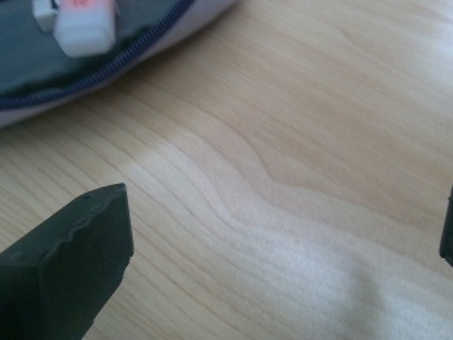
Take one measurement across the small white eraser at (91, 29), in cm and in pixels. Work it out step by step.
True span ≈ 2.6 cm
Edges: (54, 29), (114, 29)
Span in pixels = 114 - 54 = 60 px
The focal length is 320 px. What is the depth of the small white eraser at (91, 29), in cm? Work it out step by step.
Distance from the camera = focal length · true span / span in pixels = 320 · 2.6 / 60 = 13.9 cm
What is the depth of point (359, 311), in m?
0.119
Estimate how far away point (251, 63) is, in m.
0.180
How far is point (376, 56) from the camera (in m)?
0.185
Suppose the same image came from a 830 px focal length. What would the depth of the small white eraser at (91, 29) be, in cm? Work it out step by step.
Distance from the camera = focal length · true span / span in pixels = 830 · 2.6 / 60 = 36.0 cm
